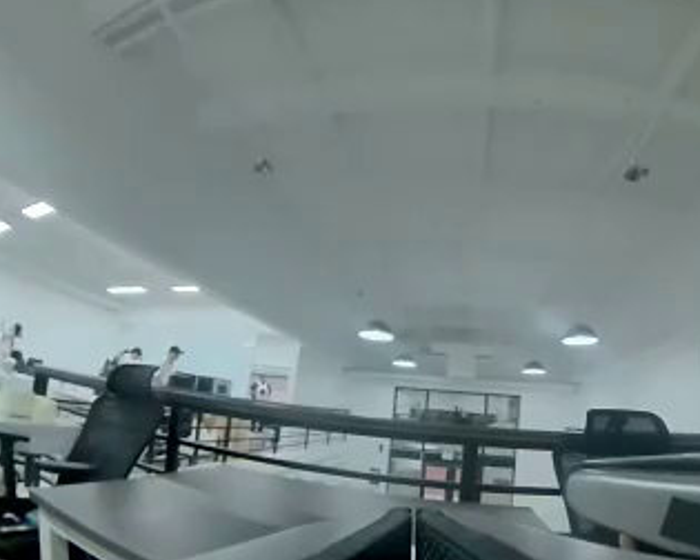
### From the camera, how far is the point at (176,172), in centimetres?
Its depth is about 318.2 centimetres.

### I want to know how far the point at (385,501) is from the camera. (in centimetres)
It's about 94.7 centimetres away.

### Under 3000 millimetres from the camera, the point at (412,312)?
No

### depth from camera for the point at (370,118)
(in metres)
Maybe 3.085 metres.

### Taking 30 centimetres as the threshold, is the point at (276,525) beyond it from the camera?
Yes

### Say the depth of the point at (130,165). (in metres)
I'd estimate 2.734 metres.

